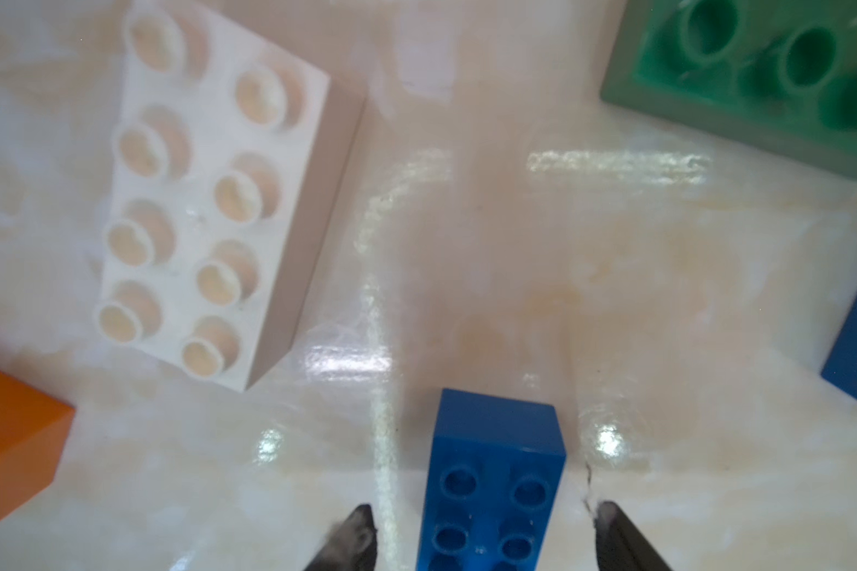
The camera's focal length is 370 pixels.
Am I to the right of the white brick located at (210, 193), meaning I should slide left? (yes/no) yes
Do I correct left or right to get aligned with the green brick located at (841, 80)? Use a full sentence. In the photo, the green brick located at (841, 80) is found to the right of the gripper.
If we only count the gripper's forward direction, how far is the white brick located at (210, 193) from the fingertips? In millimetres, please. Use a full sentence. The remaining forward travel before the fingers are even with the white brick located at (210, 193) is 6 millimetres.
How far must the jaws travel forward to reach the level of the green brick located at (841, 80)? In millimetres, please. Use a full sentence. The axial distance from the jaws to the green brick located at (841, 80) is 11 millimetres.
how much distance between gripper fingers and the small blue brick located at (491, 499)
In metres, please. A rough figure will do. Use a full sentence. Right now, the small blue brick located at (491, 499) is 0.02 metres from the gripper tips.
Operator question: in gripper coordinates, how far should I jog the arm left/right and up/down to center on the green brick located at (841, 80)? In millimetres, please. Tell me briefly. It's 61 millimetres to the right and 94 millimetres up.
